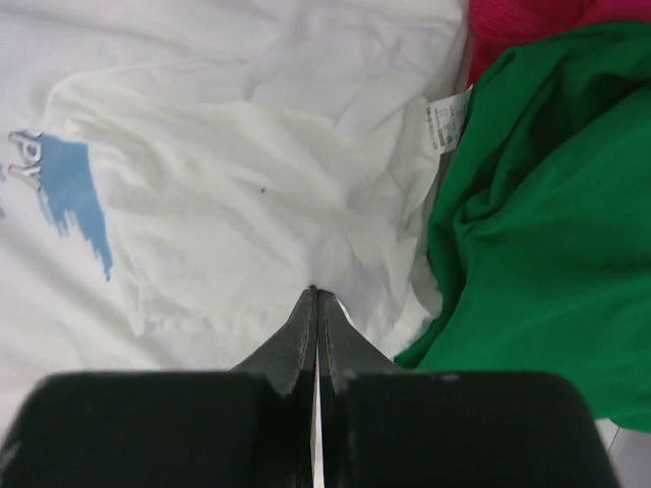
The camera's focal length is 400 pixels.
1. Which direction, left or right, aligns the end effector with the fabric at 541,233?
right
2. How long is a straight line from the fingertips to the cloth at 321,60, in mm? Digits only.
101
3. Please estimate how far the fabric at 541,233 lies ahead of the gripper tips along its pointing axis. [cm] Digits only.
3.4
